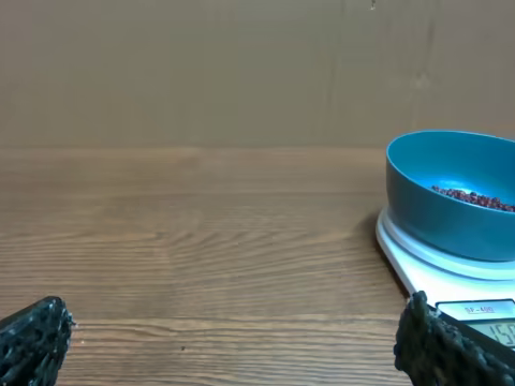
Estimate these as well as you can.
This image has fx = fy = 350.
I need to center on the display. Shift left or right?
Right.
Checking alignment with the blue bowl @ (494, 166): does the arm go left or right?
Right.
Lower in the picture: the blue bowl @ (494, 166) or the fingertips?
The fingertips.
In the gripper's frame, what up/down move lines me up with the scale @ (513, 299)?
13.3 cm down.
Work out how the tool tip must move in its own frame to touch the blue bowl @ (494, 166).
27.7 cm right; 6.7 cm down; 28.1 cm forward.
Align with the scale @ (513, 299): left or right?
Right.
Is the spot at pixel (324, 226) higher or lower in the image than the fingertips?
Higher.
